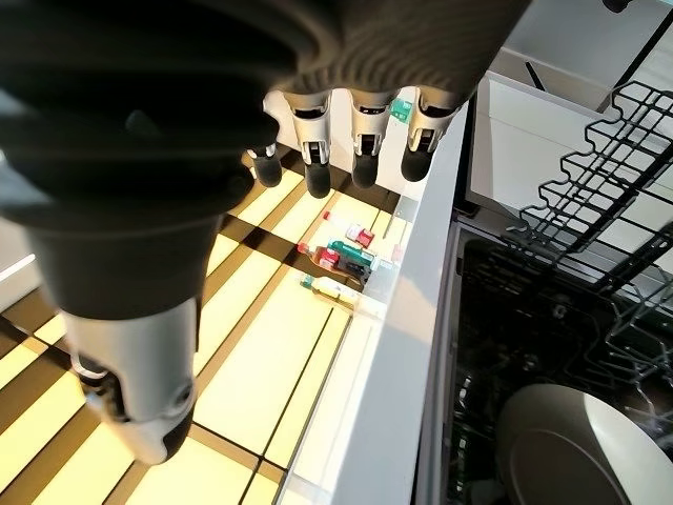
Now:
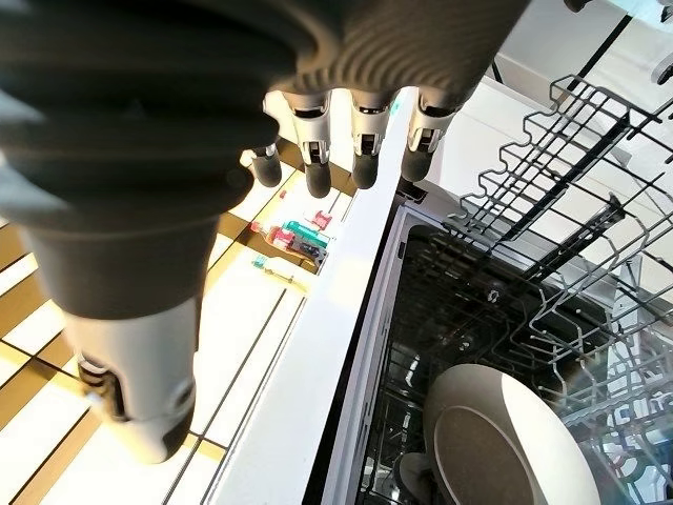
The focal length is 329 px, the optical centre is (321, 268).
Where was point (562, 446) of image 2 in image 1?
[658, 470]
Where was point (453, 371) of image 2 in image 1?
[526, 393]
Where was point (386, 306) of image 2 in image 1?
[451, 324]
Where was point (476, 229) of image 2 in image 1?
[538, 242]
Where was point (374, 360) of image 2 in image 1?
[447, 380]
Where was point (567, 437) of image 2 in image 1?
[664, 460]
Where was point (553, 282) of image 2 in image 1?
[626, 295]
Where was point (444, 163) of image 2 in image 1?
[495, 175]
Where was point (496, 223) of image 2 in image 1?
[560, 235]
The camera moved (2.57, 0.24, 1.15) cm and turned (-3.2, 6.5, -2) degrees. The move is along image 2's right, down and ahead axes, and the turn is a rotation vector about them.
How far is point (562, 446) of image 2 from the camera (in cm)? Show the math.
Match in image 1: (658, 470)
Lens distortion: too large to triangulate
Depth ≈ 27.0 cm
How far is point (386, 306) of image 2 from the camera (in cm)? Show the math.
Match in image 1: (451, 324)
Lens distortion: small
Corrected for the turn = (451, 324) rotated by (3.2, -6.5, 2) degrees = (407, 307)
Parallax in x = 407 - 386 = 21 px
Pixels from centre = 407 - 321 = 86 px
Depth = (focal length × move right - pixels from centre × move ahead) / parallax = (329 × 2.57 - 86 × 1.15) / 21 = (845.53 - 98.9) / 21 = 746.63 / 21 = 35.6 cm
